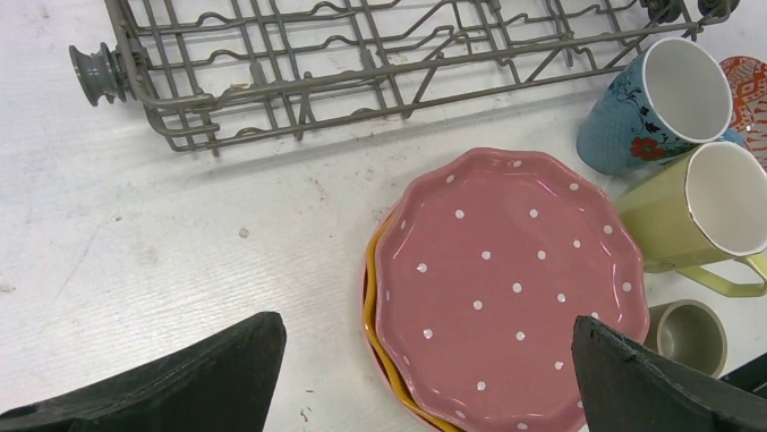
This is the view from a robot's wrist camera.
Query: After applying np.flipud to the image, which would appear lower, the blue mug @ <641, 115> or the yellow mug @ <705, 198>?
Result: The blue mug.
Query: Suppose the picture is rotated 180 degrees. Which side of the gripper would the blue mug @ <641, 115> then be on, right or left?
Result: Left.
